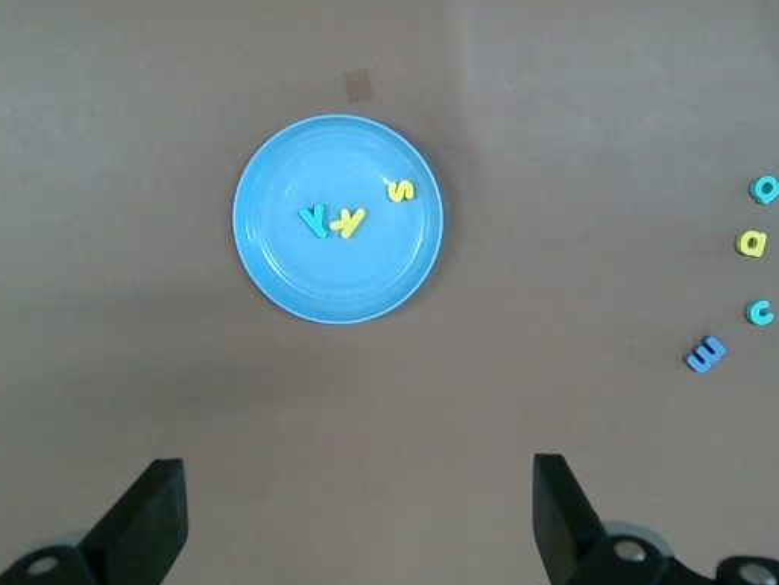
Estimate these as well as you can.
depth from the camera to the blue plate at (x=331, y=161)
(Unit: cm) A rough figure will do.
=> Depth: 57 cm.
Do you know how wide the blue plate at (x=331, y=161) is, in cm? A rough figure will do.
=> roughly 20 cm
